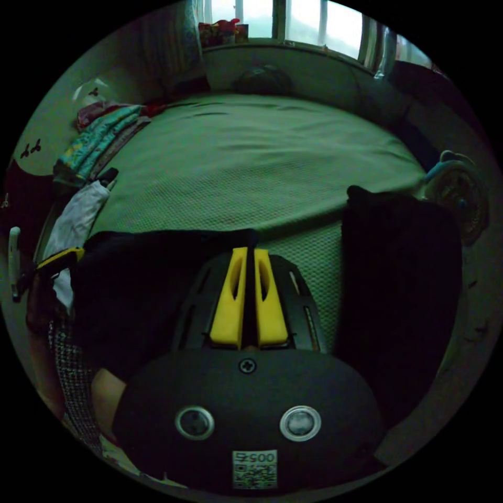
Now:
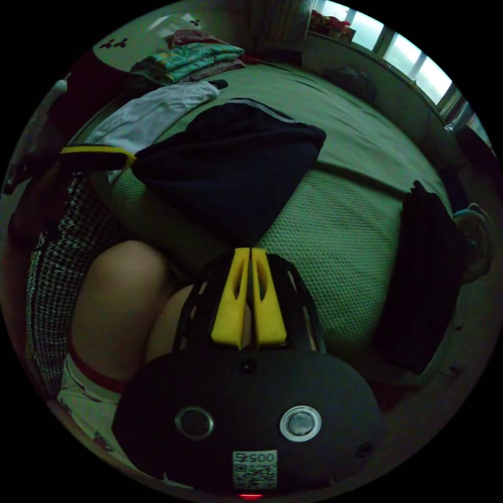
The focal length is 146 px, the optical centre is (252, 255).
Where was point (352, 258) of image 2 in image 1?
hidden
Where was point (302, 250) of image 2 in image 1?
hidden
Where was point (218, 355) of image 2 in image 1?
on the gripper
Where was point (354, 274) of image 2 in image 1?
hidden
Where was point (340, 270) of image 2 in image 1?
hidden
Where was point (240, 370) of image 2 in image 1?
on the gripper
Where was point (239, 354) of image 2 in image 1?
on the gripper
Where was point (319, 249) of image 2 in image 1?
hidden
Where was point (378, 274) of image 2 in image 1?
hidden
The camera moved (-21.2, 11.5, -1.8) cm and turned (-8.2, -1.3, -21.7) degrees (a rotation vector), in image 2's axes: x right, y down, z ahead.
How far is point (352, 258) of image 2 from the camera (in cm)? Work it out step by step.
In image 1: hidden, so can't triangulate
Depth by eye: about 22.4 cm
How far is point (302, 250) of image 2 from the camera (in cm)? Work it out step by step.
In image 1: hidden, so can't triangulate
Depth by eye: about 22.0 cm
